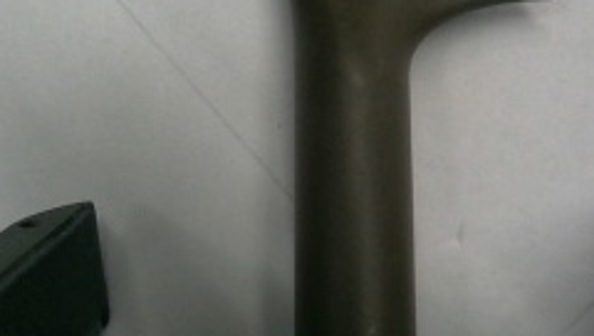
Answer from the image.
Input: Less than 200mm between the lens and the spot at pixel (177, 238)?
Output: yes
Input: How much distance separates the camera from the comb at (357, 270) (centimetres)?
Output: 8cm
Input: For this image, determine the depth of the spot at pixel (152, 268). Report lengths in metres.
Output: 0.10m
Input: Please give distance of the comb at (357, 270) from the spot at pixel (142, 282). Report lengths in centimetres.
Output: 4cm
